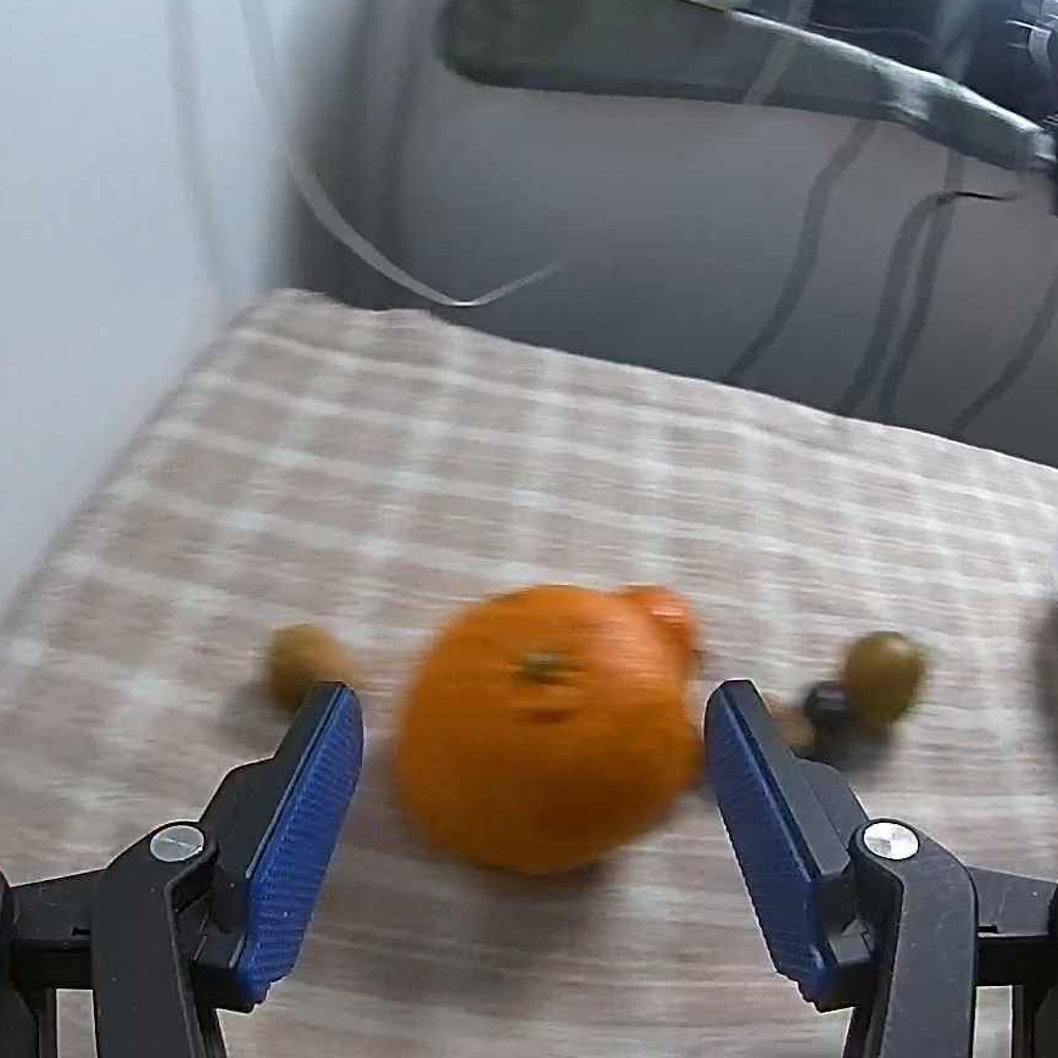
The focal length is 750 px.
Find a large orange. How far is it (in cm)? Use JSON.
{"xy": [545, 729], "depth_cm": 15.5}
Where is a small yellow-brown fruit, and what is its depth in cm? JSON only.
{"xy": [301, 658], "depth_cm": 19.5}
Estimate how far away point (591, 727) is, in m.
0.156
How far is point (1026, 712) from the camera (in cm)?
24.7
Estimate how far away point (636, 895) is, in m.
0.177
